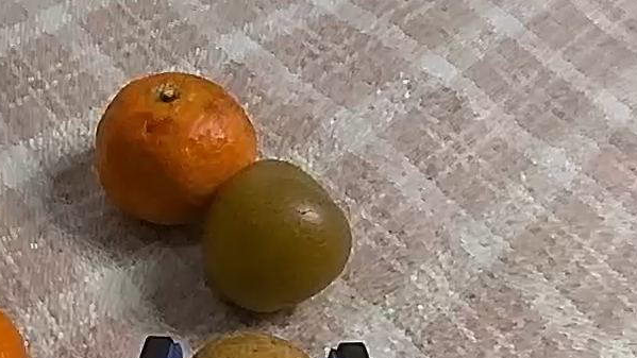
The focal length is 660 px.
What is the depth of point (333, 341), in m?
0.15
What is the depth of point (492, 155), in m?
0.18
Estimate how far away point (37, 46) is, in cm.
20.5
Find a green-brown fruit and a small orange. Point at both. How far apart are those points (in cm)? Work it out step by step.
Green-brown fruit: at (280, 240), depth ≈ 13.6 cm
Small orange: at (173, 135), depth ≈ 14.7 cm
Difference in the image plane ≈ 3.3 cm
Depth difference = 14.7 - 13.6 = 1.1 cm
Straight-line distance = √(difference in the image plane² + depth difference²) = √(3.3² + 1.1²) = 3.5 cm
